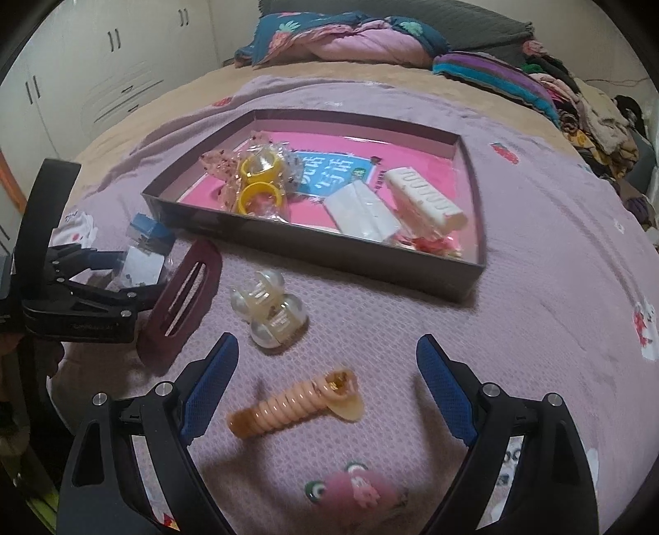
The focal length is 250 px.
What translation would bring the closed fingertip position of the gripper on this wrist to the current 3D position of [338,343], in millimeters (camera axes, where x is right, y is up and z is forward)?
(6, -8, 21)

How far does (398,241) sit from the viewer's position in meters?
0.183

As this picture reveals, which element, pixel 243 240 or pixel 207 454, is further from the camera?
pixel 243 240

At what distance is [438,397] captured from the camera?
0.086 m

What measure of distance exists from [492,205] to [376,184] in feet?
0.428

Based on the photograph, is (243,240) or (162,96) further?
(162,96)

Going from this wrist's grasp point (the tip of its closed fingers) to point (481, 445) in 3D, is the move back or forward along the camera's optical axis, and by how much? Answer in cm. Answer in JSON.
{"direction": "back", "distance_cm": 8.2}

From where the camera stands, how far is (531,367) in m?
0.124

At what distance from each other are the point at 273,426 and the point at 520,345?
171mm

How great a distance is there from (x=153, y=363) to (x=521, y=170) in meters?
0.484

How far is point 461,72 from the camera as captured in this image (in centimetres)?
70.1

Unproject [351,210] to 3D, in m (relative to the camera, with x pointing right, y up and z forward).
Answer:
(0.020, 0.048, 0.198)

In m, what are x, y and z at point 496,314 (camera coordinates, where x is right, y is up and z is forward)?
(0.123, -0.032, 0.152)

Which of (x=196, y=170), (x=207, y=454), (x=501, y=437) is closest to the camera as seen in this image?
(x=501, y=437)

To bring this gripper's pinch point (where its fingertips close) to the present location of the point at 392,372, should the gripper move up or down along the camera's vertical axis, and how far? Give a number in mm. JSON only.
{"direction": "down", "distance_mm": 24}

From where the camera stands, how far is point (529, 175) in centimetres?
26.9

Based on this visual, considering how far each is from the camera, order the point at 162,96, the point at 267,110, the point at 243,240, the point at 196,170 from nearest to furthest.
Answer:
the point at 243,240, the point at 196,170, the point at 267,110, the point at 162,96

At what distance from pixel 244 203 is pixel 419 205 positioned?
0.141 metres

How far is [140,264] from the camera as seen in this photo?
0.602 feet

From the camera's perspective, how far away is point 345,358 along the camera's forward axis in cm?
14.5

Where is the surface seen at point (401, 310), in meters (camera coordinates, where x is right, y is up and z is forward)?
(0.049, -0.027, 0.160)

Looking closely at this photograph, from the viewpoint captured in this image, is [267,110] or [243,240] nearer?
[243,240]

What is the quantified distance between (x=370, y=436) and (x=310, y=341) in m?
0.069

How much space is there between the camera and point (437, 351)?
96mm

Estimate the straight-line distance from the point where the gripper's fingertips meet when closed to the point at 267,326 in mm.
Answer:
36

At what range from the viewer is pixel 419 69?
846 millimetres

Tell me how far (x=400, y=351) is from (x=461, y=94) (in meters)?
0.852
